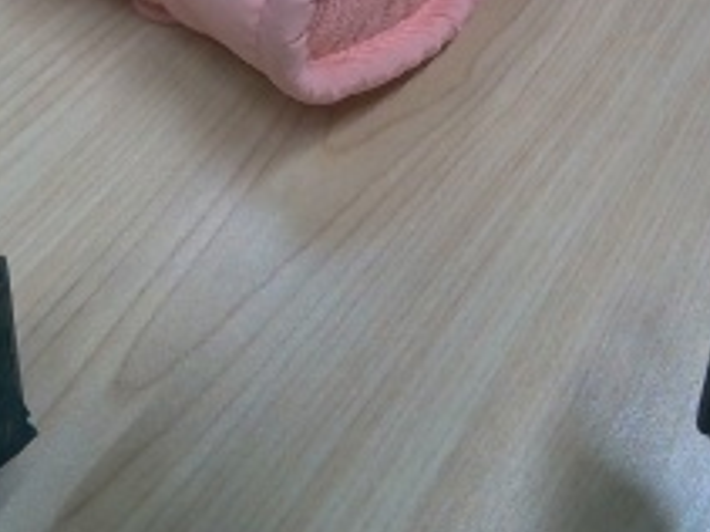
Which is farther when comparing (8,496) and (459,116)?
(459,116)

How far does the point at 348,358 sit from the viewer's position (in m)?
0.12

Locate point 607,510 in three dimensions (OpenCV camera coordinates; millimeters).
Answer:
(36, 35, 108)

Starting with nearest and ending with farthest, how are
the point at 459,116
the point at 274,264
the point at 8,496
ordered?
the point at 8,496, the point at 274,264, the point at 459,116

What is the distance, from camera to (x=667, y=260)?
13.1 cm

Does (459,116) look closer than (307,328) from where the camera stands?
No

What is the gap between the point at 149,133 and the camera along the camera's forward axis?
0.465ft

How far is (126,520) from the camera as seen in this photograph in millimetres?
102

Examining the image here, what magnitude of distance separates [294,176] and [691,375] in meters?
0.07

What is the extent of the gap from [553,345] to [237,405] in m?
0.05

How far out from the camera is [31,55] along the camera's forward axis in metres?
0.15

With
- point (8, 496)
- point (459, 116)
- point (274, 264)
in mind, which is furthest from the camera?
point (459, 116)

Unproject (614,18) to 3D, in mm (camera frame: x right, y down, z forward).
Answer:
(56, -54, 164)

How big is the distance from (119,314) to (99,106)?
49 millimetres

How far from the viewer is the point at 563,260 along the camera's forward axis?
130 millimetres

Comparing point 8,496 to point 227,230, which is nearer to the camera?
point 8,496

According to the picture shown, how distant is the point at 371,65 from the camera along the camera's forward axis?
0.14 meters

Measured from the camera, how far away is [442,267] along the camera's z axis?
5.04 inches

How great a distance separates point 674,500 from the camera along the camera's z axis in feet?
0.36

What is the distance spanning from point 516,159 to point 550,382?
0.04 metres

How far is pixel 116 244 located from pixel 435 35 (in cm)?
7.7

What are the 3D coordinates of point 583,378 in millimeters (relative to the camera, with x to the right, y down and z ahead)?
(36, 18, 118)
